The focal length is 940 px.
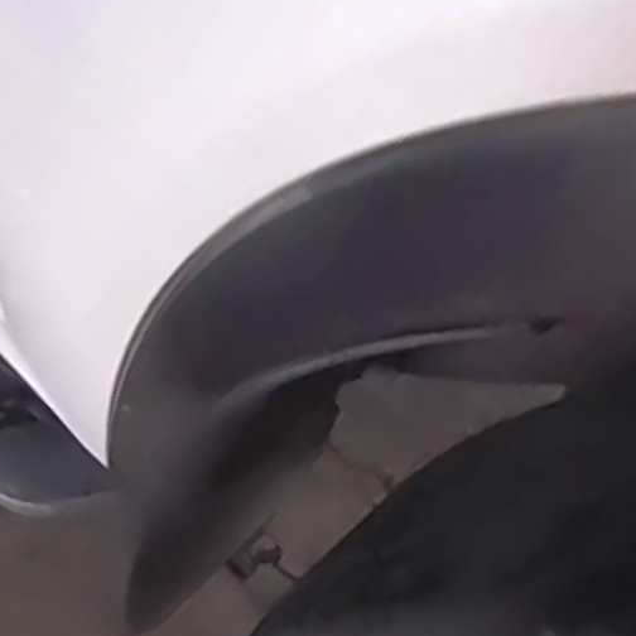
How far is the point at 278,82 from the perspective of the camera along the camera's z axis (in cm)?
71.2

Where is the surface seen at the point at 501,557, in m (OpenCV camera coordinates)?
(0.091, 0.119, 0.467)

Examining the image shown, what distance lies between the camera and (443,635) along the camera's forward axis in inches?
17.62

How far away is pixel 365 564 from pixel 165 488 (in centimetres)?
19.9

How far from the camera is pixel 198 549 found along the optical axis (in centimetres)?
76.5

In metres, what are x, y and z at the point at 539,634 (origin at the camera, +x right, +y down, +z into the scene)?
(0.099, 0.141, 0.417)

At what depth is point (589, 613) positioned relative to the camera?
1.353ft

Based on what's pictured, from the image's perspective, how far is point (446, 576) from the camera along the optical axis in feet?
1.571

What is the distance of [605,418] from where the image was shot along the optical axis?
1.777 ft

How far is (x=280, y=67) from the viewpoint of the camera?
0.699m

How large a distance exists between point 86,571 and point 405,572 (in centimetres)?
70.9

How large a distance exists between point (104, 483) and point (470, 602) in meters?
0.475

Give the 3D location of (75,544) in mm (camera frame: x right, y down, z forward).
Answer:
(-302, 281, 1120)

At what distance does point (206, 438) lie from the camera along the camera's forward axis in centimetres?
65.5

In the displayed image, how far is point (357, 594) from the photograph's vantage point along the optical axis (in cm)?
51.7

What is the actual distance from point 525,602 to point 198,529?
1.204ft
